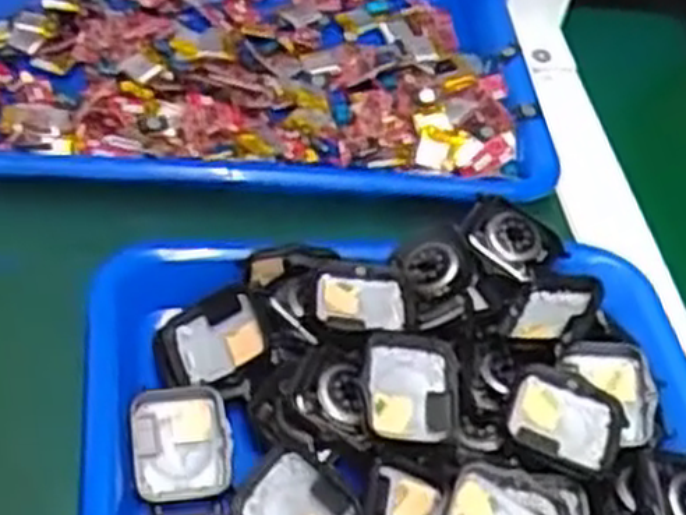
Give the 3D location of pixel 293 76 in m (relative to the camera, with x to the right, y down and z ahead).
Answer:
(-0.027, -0.100, 0.573)

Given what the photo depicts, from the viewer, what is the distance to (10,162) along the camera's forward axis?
0.478 meters

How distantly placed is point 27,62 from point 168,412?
24.0 cm

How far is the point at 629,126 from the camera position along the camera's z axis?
1210mm

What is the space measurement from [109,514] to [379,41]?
0.330 meters

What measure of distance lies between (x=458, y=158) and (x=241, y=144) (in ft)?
0.365

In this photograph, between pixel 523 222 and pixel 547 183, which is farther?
pixel 547 183

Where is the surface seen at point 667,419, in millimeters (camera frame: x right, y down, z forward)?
(130, 65, 437)

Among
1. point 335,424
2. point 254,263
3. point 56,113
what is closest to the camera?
point 335,424

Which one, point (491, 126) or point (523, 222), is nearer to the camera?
point (523, 222)

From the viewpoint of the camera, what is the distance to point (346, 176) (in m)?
0.508

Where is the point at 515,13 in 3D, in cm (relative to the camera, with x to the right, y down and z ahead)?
(10.6, -15.1, 64.9)

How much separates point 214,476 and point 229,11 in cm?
30.8

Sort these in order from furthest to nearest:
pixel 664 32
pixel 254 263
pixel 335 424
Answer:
pixel 664 32
pixel 254 263
pixel 335 424

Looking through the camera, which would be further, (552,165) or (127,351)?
(552,165)

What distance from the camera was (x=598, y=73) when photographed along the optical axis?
115.6 centimetres

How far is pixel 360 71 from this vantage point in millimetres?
580

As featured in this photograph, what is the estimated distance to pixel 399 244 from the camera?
18.61 inches

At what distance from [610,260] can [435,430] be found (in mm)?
127

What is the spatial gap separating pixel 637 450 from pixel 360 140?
216mm

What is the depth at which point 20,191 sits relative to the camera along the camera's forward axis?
498 mm

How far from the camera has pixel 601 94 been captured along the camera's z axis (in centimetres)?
118.0

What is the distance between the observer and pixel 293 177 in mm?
505
